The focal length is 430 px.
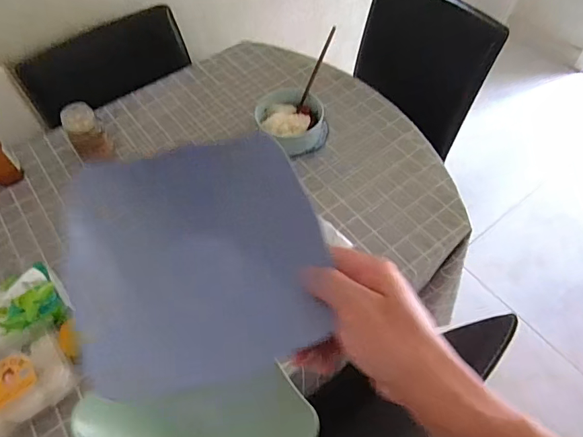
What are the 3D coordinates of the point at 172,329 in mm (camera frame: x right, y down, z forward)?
(-121, 112, 442)

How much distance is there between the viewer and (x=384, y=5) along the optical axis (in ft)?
4.176

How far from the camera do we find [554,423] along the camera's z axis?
1.560 m

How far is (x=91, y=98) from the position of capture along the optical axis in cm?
111.9

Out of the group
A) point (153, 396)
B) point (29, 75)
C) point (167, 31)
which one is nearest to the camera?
point (153, 396)

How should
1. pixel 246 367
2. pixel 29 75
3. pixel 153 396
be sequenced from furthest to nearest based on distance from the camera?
pixel 29 75
pixel 246 367
pixel 153 396

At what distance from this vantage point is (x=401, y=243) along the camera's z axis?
845 millimetres

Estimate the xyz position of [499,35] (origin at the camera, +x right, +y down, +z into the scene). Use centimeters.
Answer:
(50.8, -44.8, 104.0)

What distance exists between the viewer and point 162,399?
1.368ft

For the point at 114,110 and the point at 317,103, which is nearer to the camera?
the point at 317,103

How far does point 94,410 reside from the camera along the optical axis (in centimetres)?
37.6

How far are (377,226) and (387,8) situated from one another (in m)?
0.773

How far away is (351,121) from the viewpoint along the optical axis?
106.0 centimetres

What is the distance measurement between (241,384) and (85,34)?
3.277ft

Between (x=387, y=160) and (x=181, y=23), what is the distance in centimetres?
77.1

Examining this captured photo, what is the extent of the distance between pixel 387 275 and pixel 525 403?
1697 mm

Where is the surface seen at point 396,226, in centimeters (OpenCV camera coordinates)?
(21.2, 1.5, 87.0)

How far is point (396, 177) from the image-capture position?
95.1 centimetres

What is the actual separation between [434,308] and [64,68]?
109.1cm

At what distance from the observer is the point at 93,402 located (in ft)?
1.239

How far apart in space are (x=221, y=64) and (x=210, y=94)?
0.124 metres

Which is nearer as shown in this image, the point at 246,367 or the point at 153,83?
the point at 246,367

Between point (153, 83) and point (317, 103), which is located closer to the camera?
point (317, 103)
